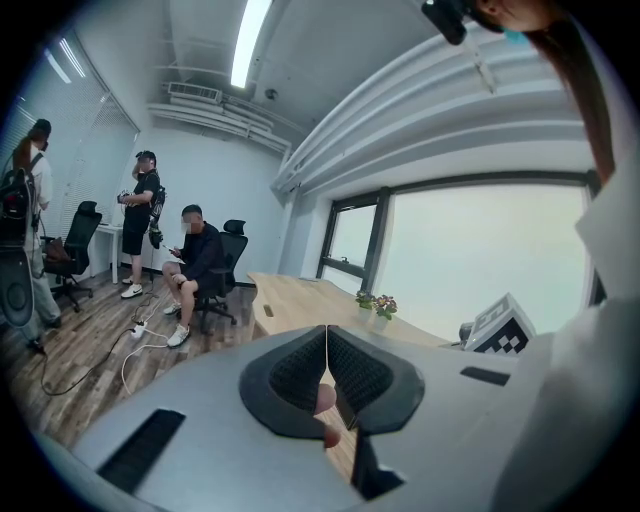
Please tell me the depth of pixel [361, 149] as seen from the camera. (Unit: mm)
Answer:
Roughly 1191 millimeters.
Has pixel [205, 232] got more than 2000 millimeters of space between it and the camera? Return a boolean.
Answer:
false
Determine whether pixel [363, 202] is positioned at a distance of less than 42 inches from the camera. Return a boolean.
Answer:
false
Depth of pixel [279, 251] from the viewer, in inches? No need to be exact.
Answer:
Maybe 95 inches.
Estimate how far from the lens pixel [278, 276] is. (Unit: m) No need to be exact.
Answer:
Roughly 1.23 meters from the viewpoint.
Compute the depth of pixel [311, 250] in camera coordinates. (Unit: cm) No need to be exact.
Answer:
I'd estimate 204 centimeters.
